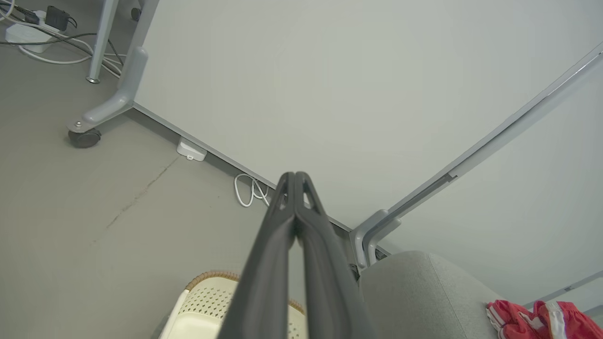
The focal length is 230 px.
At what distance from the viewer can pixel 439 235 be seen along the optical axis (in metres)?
0.983

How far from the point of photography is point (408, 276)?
1.987 feet

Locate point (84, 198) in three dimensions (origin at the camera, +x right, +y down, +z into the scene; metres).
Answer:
(-0.498, 0.067, 0.519)

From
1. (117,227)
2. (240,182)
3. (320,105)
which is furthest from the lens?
(240,182)

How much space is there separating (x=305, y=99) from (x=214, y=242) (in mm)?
486

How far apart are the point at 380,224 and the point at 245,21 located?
0.849m

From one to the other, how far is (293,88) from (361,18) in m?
0.248

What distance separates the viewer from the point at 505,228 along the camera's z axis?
0.942 meters

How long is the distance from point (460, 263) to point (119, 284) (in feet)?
4.236

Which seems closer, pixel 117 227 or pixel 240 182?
pixel 117 227

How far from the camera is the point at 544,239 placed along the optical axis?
0.968m

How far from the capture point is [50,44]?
749mm

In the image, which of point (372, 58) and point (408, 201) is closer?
point (372, 58)

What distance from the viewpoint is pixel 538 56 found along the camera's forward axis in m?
0.582

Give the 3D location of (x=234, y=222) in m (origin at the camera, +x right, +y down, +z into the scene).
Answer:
(-0.211, 0.169, 0.742)

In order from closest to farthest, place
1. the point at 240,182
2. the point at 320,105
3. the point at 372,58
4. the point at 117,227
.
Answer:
the point at 117,227 < the point at 372,58 < the point at 320,105 < the point at 240,182

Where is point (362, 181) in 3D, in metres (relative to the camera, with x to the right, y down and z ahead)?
(0.222, 0.044, 0.846)

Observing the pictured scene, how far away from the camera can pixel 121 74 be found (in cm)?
65.5

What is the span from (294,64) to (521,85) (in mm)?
646

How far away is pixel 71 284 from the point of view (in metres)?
0.411

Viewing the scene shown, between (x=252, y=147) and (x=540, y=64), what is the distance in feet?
2.850

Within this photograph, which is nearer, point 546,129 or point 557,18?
point 557,18

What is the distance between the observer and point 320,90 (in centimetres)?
66.7
